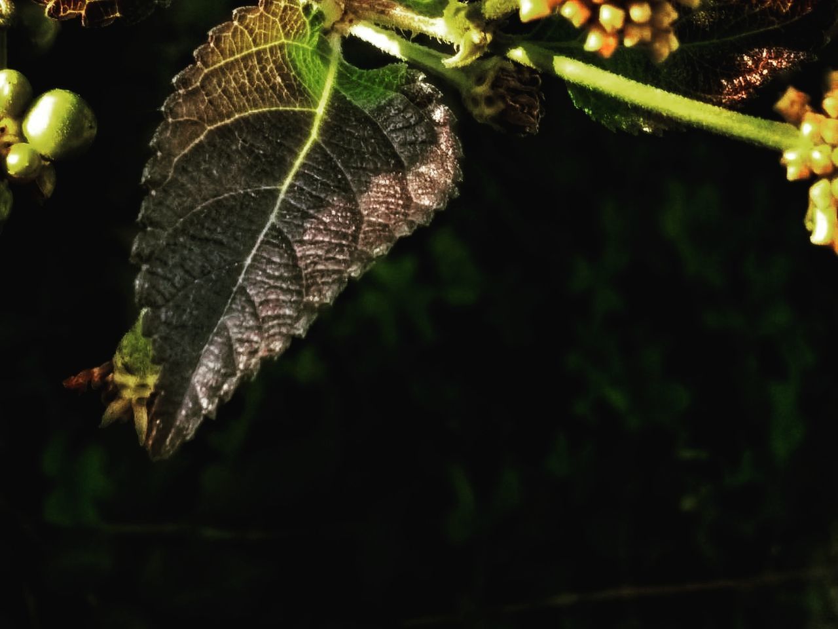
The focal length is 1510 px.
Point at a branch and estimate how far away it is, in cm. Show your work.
Position in the image: (660, 99)
Endpoints: (506, 51), (798, 144)
Size in pixels = √((798 - 506)² + (144 - 51)²) = 306 px
Real size ≈ 2.7 cm
Distance from the camera = focal length × real size / size in pixels = 1510 × 2.7 / 306 = 13.3 cm
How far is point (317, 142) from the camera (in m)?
0.14
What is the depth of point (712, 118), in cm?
13.3
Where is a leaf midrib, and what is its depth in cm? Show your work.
Position in the image: (284, 189)
Endpoints: (167, 438), (338, 38)
Size in pixels = √((338 - 167)² + (438 - 38)²) = 435 px
Real size ≈ 4.0 cm
Distance from the camera = focal length × real size / size in pixels = 1510 × 4.0 / 435 = 13.9 cm
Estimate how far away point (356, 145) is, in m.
0.14
